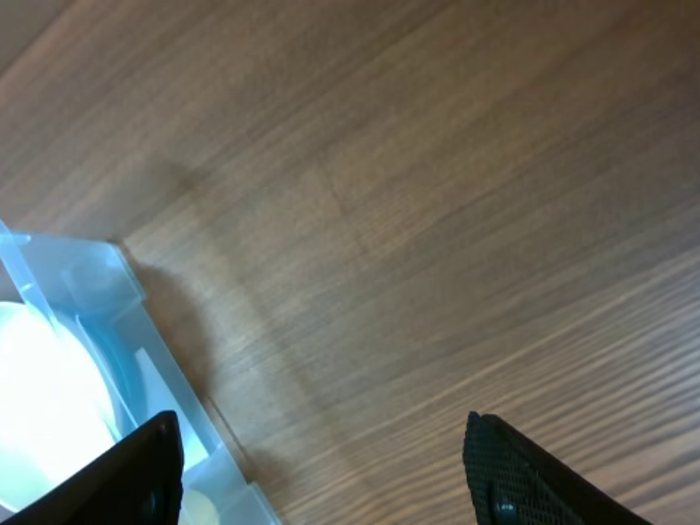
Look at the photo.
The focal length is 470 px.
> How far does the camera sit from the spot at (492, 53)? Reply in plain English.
The estimated depth of the spot at (492, 53) from the camera is 14.6 in.
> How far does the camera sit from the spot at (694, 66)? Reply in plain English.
The estimated depth of the spot at (694, 66) from the camera is 13.4 in.
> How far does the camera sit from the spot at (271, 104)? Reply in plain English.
The estimated depth of the spot at (271, 104) from the camera is 16.4 in.
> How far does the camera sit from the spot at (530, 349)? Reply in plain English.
The estimated depth of the spot at (530, 349) from the camera is 14.7 in.
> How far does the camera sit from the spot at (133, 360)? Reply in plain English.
The estimated depth of the spot at (133, 360) from the camera is 17.2 in.
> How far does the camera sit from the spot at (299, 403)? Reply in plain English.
The estimated depth of the spot at (299, 403) from the camera is 16.7 in.
